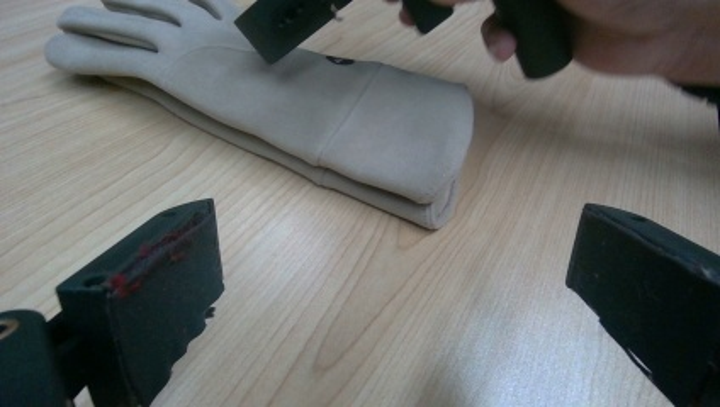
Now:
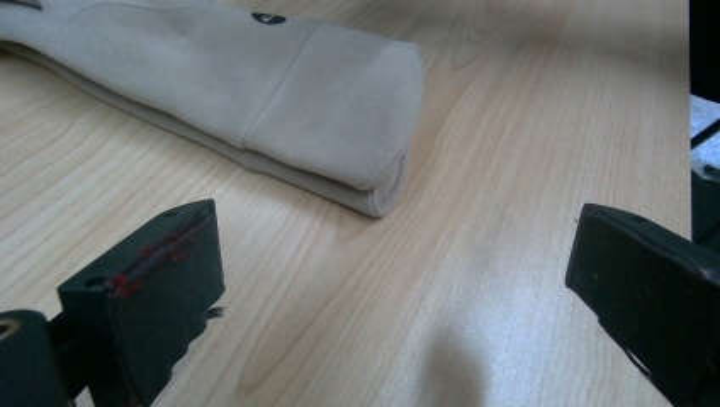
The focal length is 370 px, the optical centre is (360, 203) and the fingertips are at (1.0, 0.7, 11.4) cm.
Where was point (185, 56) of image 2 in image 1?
[271, 89]
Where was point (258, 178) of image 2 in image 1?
[326, 193]
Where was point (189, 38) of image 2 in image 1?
[274, 74]
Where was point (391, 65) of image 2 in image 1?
[445, 100]
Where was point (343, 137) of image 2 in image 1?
[404, 158]
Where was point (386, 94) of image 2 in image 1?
[441, 123]
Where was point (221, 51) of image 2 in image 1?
[300, 85]
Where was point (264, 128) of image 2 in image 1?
[336, 148]
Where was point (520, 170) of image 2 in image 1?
[560, 196]
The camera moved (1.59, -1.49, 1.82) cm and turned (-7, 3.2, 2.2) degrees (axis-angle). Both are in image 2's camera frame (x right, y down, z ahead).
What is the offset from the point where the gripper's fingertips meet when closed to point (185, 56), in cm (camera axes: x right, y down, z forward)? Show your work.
Same point in image 1: (271, 89)
Lens distortion: small
With the camera's turn undone = (271, 89) rotated by (7, -3.2, -2.2) degrees = (239, 39)
Shift in x = 239 - 185 = 54 px
Pixels from centre = 239 - 360 = -121 px
Depth = (focal length * move right - pixels from centre * move ahead) / shift = (370 * 1.59 - (-121) * 1.82) / 54 = (588.3 - (-220.22)) / 54 = 808.52 / 54 = 15.0 cm
Right of the camera = (x - centre x) * depth / focal length = (185 - 360) * 15.0 / 370 = -7.1 cm
Down from the camera = (y - centre y) * depth / focal length = (56 - 203) * 15.0 / 370 = -6.0 cm
Offset = (right, down, depth) - fingertips = (-7.1, -6.0, 15.0) - (1.0, 0.7, 11.4) = (-8.1, -6.7, 3.6) cm
Would closing now pinch that exact spot? no
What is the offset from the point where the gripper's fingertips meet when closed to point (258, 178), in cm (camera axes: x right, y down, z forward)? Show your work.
Same point in image 1: (326, 193)
Lens distortion: small
With the camera's turn undone = (326, 193) rotated by (7, -3.2, -2.2) degrees = (303, 149)
Shift in x = 303 - 258 = 45 px
Pixels from centre = 303 - 360 = -57 px
Depth = (focal length * move right - pixels from centre * move ahead) / shift = (370 * 1.59 - (-57) * 1.82) / 45 = (588.3 - (-103.74)) / 45 = 692.04 / 45 = 15.4 cm
Right of the camera = (x - centre x) * depth / focal length = (258 - 360) * 15.4 / 370 = -4.2 cm
Down from the camera = (y - centre y) * depth / focal length = (178 - 203) * 15.4 / 370 = -1.0 cm
Offset = (right, down, depth) - fingertips = (-4.2, -1.0, 15.4) - (1.0, 0.7, 11.4) = (-5.2, -1.7, 4.0) cm
Would closing now pinch that exact spot? no
